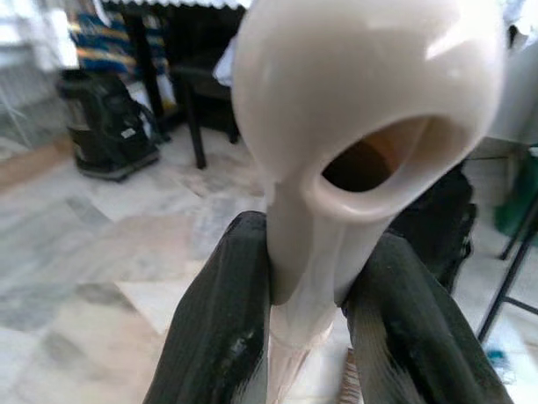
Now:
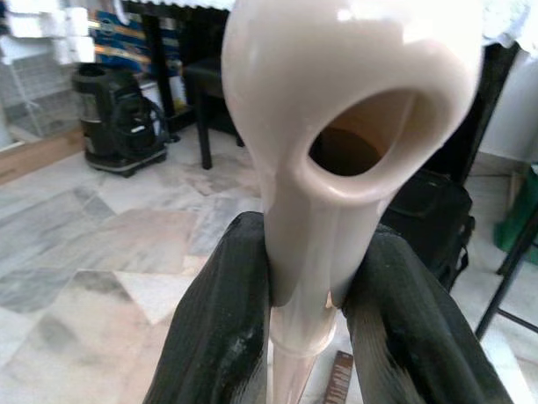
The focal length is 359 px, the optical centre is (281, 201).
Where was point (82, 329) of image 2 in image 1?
[88, 344]
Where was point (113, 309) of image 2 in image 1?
[118, 321]
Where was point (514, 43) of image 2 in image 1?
[511, 27]
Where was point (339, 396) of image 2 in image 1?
[355, 395]
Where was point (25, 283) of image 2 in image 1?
[25, 301]
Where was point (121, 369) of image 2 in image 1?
[132, 382]
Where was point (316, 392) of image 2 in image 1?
[330, 391]
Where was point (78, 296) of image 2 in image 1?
[81, 309]
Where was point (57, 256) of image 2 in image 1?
[56, 270]
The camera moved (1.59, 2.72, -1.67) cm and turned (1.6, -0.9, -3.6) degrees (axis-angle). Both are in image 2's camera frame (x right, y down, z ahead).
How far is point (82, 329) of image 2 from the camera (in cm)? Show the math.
Same point in image 1: (88, 344)
Lens distortion: small
With the camera's turn undone = (88, 344) rotated by (-1.6, 0.9, 3.6) degrees = (84, 342)
Disparity in y = 342 - 329 = 13 px
Pixels from centre = 342 - 201 = 141 px
Depth = (focal length * move down - pixels from centre * move ahead) / disparity = (359 * 2.72 - 141 * (-1.67)) / 13 = (976.48 - (-235.47)) / 13 = 1211.95 / 13 = 93.2 cm
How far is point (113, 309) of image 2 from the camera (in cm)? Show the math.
Same point in image 1: (118, 321)
Lens distortion: small
With the camera's turn undone = (118, 321) rotated by (-1.6, 0.9, 3.6) degrees = (116, 321)
Disparity in y = 321 - 309 = 12 px
Pixels from centre = 321 - 201 = 120 px
Depth = (focal length * move down - pixels from centre * move ahead) / disparity = (359 * 2.72 - 120 * (-1.67)) / 12 = (976.48 - (-200.4)) / 12 = 1176.88 / 12 = 98.1 cm
